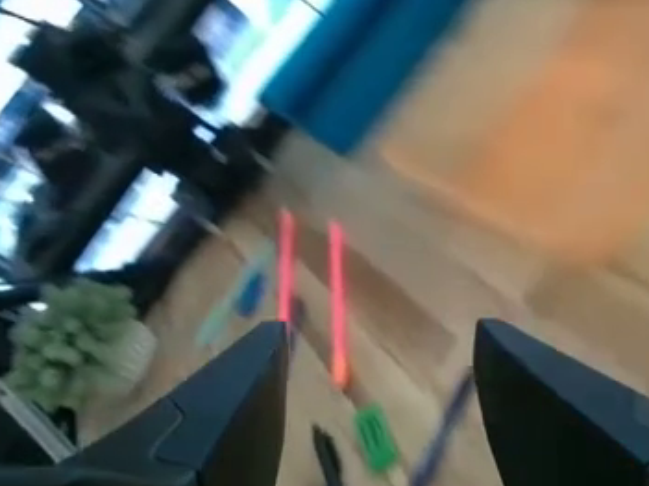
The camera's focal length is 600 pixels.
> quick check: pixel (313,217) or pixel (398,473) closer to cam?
pixel (398,473)
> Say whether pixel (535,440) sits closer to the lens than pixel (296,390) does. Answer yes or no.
Yes
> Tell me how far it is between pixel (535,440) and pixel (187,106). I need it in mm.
558
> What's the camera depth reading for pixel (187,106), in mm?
590
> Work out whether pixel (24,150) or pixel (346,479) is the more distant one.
pixel (24,150)
